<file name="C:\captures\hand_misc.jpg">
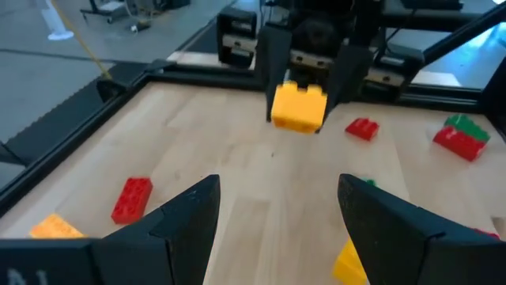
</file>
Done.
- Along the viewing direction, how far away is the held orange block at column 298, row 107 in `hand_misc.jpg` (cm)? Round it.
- The held orange block at column 298, row 107 in `hand_misc.jpg` sits about 17 centimetres away.
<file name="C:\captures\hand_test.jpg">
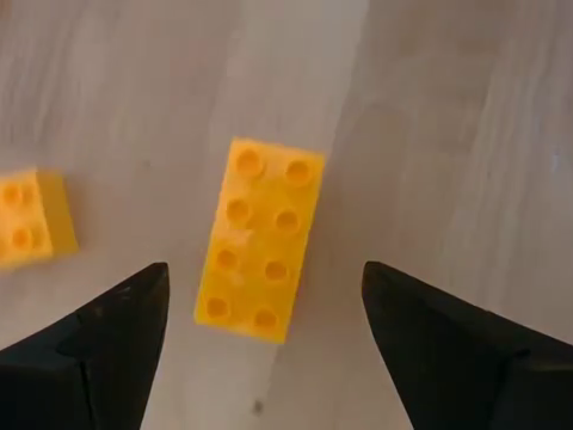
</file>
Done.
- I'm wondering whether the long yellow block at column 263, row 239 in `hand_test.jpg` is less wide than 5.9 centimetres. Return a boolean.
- True
